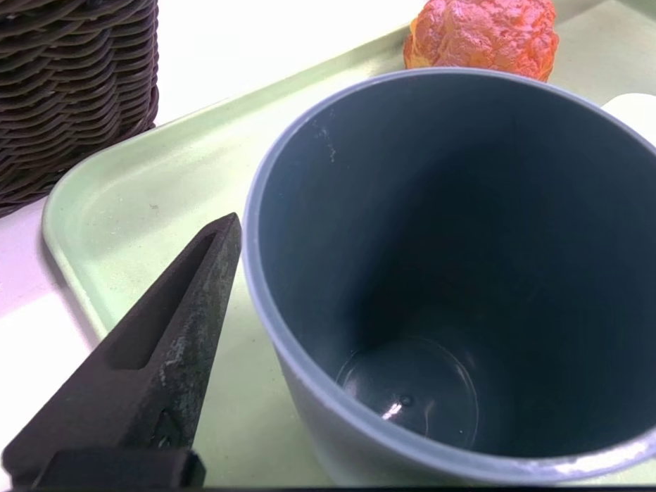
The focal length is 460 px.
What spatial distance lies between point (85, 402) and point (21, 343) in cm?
12.5

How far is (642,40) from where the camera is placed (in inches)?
10.79

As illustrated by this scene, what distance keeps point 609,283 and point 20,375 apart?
0.183 meters

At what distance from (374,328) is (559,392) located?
0.060 m

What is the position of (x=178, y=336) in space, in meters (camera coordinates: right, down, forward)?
(-0.026, 0.016, 0.082)

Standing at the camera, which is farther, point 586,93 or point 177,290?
point 586,93

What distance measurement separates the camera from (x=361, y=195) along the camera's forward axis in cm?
10.5

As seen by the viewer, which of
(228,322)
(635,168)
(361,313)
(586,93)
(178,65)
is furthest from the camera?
(178,65)

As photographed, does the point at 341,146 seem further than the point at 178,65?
No

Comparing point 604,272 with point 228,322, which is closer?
point 604,272

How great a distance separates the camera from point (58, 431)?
0.220 feet

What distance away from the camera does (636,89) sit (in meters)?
0.246

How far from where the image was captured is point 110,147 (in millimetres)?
203

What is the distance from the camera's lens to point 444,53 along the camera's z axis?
7.97 inches

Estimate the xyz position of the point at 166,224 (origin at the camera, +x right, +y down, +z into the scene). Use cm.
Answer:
(-6.7, -0.9, 19.7)

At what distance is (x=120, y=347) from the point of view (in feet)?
0.265

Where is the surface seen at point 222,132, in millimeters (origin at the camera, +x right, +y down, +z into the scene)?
(-51, -55, 227)

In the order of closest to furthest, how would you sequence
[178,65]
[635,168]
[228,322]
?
[635,168] < [228,322] < [178,65]

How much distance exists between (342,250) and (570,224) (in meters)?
0.053

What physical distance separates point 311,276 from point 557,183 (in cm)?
5.8

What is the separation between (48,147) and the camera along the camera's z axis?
18.3 cm

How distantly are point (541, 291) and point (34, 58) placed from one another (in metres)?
0.164

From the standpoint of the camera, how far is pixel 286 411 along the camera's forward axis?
0.153m
